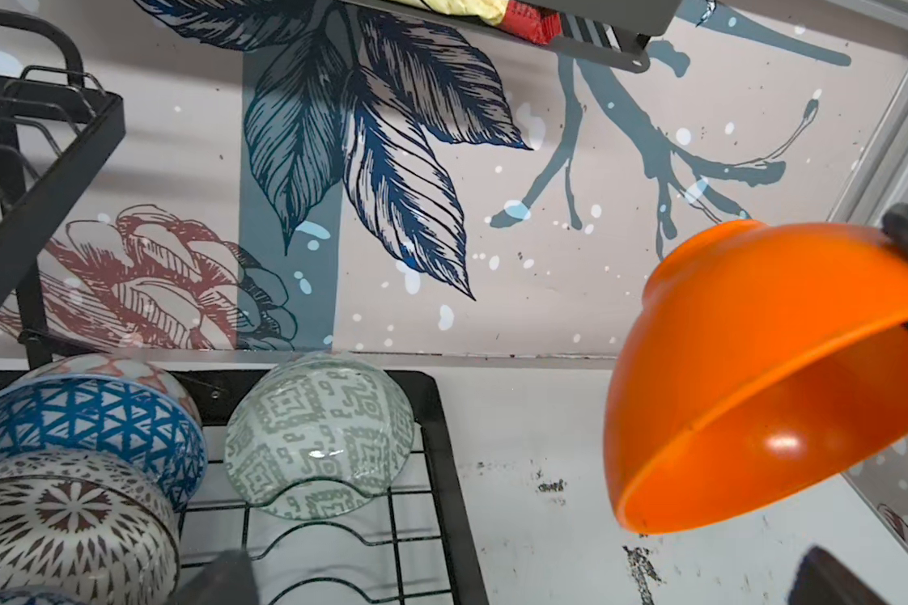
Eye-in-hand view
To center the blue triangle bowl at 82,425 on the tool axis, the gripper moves 23.2 cm to the left and 11.5 cm down.
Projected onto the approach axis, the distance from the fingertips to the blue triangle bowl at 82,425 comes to 16.0 cm.
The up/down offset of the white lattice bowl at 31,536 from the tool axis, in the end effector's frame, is 15.9 cm down.
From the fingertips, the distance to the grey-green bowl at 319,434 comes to 35.4 cm.
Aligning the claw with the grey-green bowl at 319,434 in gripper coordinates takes 14.9 cm to the left and 20.4 cm down.
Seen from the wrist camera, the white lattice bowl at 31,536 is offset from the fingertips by 25.3 cm to the left.
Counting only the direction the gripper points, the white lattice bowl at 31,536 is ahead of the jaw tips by 13.0 cm.
